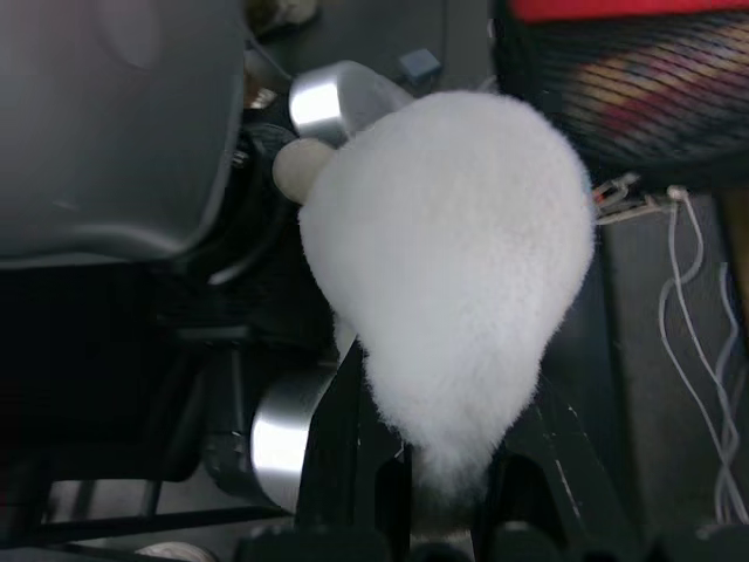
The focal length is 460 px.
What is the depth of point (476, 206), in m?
0.063
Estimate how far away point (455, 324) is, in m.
0.061
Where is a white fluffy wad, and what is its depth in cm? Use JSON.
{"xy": [451, 271], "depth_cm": 6.1}
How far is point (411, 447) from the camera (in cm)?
6.2
